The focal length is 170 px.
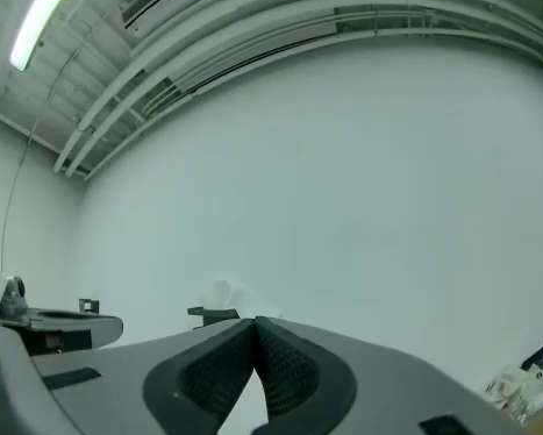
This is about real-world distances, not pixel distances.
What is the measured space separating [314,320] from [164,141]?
143.0 cm

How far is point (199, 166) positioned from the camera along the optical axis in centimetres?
88.9

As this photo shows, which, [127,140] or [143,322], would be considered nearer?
[143,322]

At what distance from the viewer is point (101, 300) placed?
0.82 m

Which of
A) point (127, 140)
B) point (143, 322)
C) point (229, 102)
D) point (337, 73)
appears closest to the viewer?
point (143, 322)

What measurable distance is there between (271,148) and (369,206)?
0.48 m

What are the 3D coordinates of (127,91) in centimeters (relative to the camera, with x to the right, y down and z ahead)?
(-114.9, -106.6, 101.8)

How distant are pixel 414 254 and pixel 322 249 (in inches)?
11.63

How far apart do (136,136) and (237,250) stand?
154.5 cm

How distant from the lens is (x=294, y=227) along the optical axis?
0.62 m

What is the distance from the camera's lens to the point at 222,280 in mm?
567

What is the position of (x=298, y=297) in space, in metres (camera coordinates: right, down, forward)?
(0.088, 0.253, 0.531)

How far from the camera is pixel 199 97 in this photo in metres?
1.23

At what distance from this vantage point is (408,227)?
50.0 cm

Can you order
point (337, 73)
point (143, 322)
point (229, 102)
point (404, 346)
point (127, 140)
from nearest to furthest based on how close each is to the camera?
point (404, 346) < point (143, 322) < point (337, 73) < point (229, 102) < point (127, 140)

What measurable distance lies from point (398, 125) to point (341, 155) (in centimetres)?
30.9

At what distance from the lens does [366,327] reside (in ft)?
1.43

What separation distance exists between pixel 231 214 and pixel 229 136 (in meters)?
0.47

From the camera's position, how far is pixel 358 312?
0.46 metres

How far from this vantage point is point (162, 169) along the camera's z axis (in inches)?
39.69

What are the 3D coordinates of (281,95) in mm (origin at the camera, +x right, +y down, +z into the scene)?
(67, -684, 899)

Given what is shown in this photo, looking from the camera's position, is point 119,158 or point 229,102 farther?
point 119,158

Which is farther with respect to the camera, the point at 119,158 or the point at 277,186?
the point at 119,158
